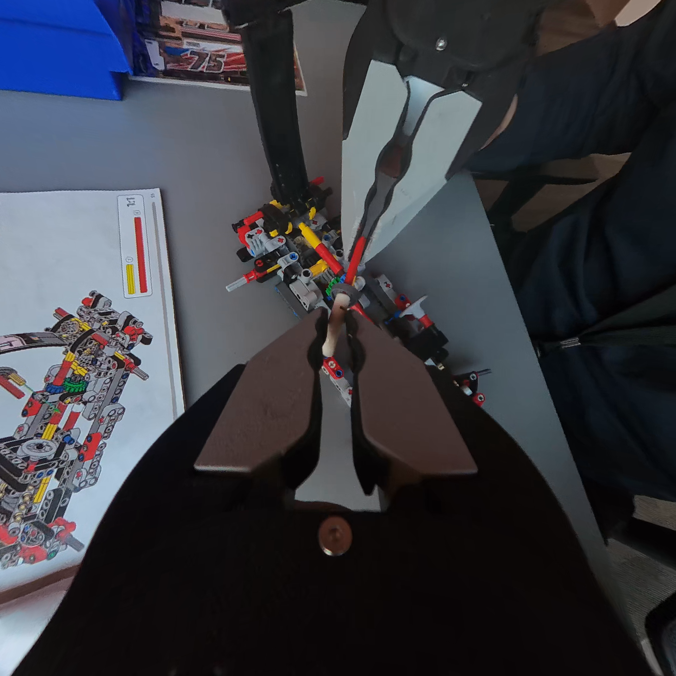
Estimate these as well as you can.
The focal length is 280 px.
camera depth of the blue bin near <55, 47>	7.9 inches
the grey disc near <344, 290> depth	5.6 inches
depth of the multicoloured brick assembly near <289, 256>	8.3 inches
depth reading for the thin red axle near <354, 260>	6.4 inches
pixel <468, 486> or pixel <423, 288> farther away	pixel <423, 288>
farther of pixel <557, 437> and pixel <326, 37>	pixel <326, 37>
pixel <137, 378> camera depth	7.4 inches
